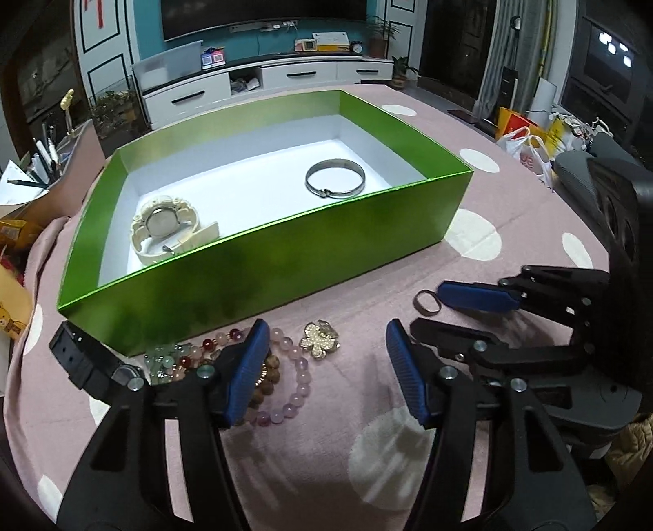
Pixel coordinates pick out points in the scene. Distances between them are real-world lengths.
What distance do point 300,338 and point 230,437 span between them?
0.078 meters

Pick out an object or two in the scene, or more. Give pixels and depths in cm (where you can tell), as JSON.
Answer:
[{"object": "silver bangle", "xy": [335, 179]}, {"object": "thin dark ring", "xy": [426, 303]}, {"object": "gold flower brooch", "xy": [319, 340], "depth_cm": 14.2}, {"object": "green box", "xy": [285, 262], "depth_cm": 13.0}, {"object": "black watch", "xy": [87, 362]}, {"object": "cream watch", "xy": [165, 227], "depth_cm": 18.5}]

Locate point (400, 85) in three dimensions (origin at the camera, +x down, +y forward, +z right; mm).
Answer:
(-1762, 2021, 751)

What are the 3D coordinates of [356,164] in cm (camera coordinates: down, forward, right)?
(-9.9, 25.1, 3.1)

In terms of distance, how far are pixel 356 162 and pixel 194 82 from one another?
1.641m

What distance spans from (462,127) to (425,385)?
509 mm

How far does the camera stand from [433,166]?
17.8 centimetres

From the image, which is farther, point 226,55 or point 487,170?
point 226,55

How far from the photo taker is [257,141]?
10.37 inches

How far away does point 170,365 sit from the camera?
12.2 cm

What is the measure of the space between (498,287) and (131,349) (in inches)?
9.73

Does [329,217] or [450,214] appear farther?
[450,214]

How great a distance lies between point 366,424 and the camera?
0.388ft

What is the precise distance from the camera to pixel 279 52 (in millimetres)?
1489

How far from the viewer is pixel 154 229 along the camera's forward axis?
0.585ft

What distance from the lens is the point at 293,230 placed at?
11.5 centimetres

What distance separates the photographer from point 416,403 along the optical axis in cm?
7.0

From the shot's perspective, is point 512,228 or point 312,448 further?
point 512,228
